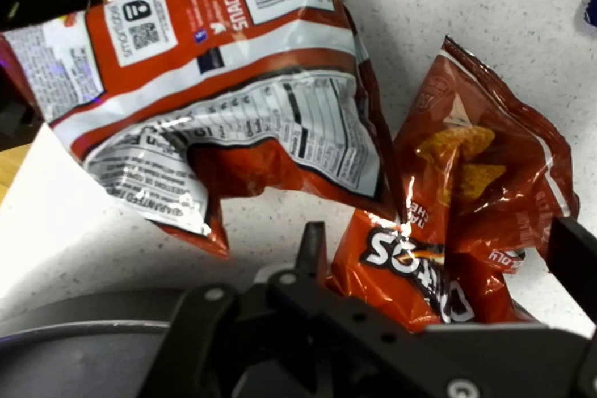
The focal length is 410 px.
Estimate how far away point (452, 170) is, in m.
0.177
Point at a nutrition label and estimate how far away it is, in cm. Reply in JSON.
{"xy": [51, 45], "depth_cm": 16.3}
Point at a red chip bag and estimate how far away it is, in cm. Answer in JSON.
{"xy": [190, 86], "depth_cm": 14.9}
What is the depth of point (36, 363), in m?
0.221
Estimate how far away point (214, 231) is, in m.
0.161
